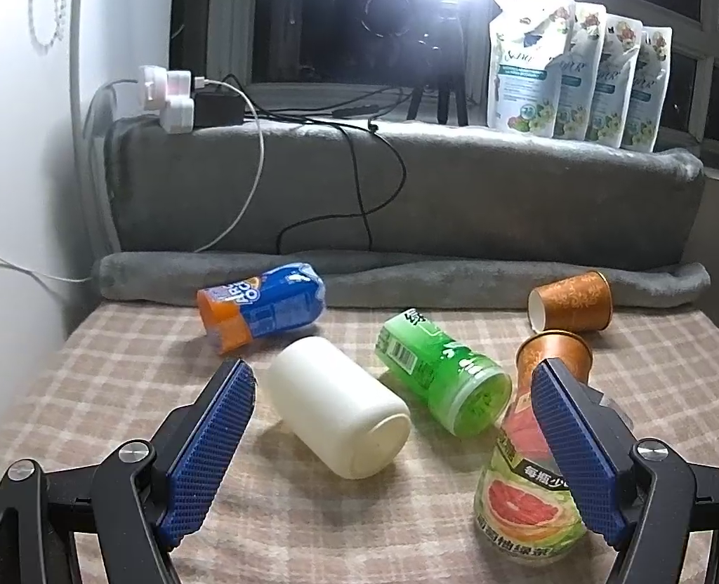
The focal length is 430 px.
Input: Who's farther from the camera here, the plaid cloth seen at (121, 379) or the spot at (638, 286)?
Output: the spot at (638, 286)
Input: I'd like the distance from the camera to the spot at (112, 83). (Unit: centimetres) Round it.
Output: 50 centimetres from the camera.
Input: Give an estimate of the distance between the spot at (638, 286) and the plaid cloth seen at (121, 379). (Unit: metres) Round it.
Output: It's about 0.61 metres.
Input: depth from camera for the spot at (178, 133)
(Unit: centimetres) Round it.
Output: It's 45 centimetres away.
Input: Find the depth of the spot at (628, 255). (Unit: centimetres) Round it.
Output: It's 53 centimetres away.
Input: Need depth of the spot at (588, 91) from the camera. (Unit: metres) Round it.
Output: That's 0.53 metres.
